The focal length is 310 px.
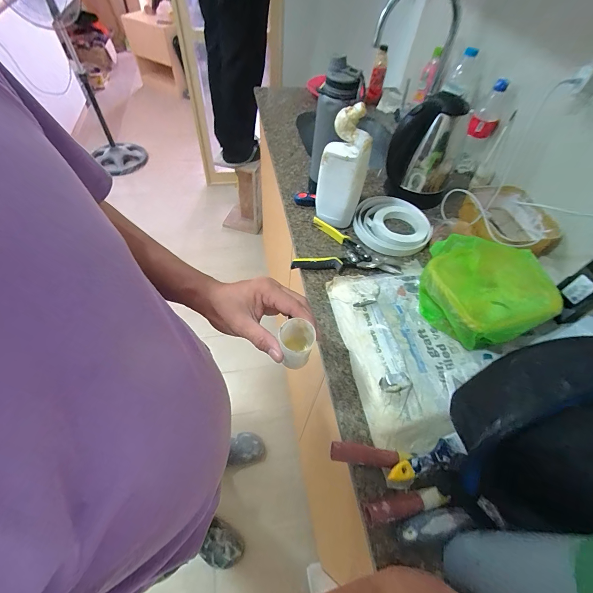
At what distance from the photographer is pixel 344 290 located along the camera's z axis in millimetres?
601

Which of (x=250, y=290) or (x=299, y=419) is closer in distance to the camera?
(x=250, y=290)

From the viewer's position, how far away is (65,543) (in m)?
0.181

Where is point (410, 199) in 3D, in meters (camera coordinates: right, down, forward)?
(0.286, -0.245, 0.770)

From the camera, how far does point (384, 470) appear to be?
432mm

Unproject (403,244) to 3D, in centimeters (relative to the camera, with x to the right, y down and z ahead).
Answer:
(24.2, -11.8, 69.2)

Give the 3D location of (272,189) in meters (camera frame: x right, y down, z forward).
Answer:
(-0.116, -0.520, 1.488)

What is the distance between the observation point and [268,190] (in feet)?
4.944

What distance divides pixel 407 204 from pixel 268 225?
1.033 meters

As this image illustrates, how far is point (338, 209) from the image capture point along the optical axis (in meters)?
0.672

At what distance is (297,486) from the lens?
44.94 inches

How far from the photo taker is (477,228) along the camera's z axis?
69.7 cm

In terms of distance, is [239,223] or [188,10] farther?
[239,223]

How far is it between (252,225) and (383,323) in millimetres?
1395

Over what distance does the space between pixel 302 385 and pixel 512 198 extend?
97.4cm

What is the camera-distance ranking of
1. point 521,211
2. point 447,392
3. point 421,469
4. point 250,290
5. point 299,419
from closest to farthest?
point 250,290
point 421,469
point 447,392
point 521,211
point 299,419

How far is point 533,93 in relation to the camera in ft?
2.118

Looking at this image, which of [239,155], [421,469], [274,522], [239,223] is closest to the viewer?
[421,469]

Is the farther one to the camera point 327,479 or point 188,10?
point 188,10

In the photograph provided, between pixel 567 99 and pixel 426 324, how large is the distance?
20.51 inches

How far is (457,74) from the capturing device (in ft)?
2.442

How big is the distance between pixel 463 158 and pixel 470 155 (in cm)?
3.0

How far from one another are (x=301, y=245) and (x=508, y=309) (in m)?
0.414
